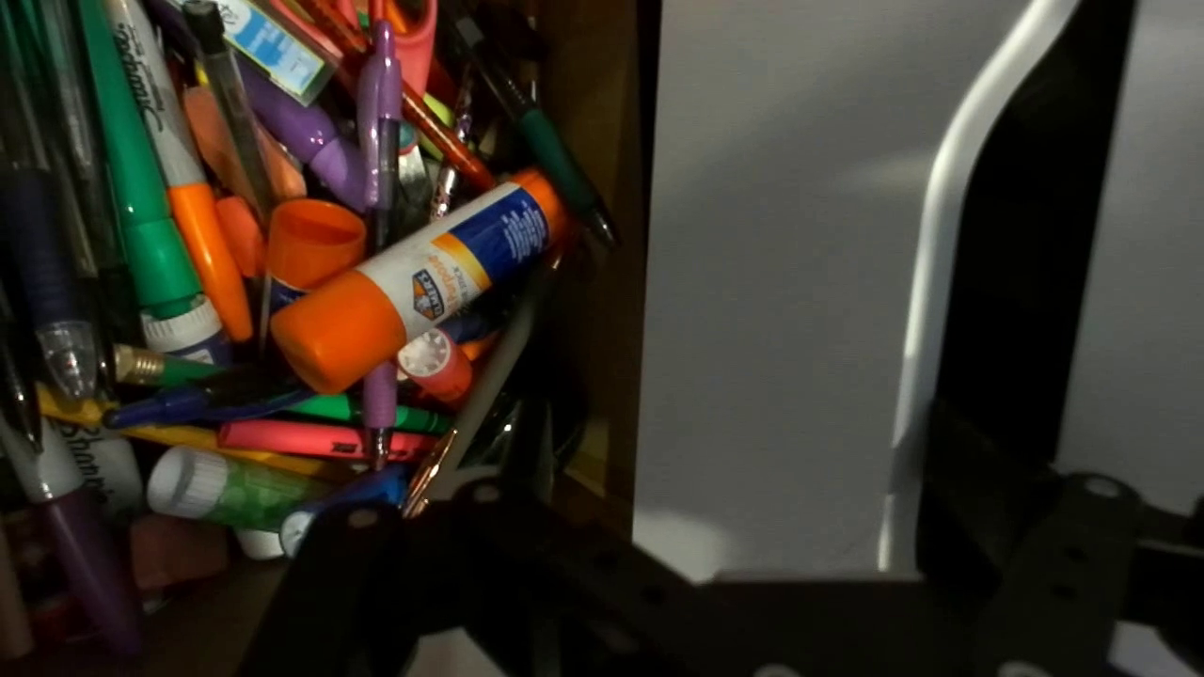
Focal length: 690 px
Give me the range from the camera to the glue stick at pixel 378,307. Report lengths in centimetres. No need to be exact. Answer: 19 centimetres or so.
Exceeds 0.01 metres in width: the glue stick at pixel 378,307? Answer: yes
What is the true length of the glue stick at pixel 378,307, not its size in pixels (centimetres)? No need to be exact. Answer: Looks like 10 centimetres.
